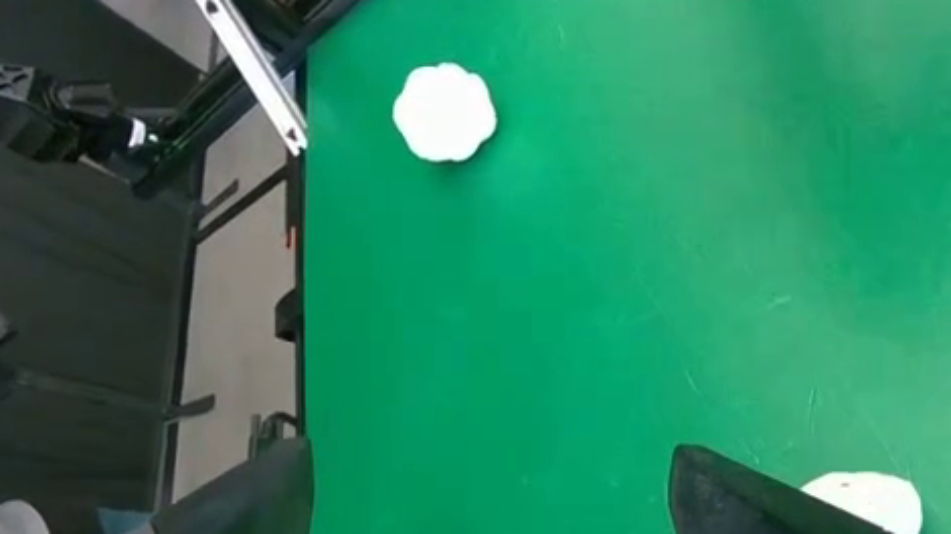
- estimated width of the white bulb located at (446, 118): 57 millimeters
